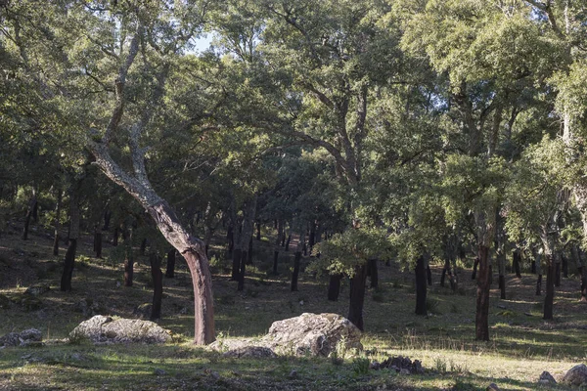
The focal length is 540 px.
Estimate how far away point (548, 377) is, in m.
9.551
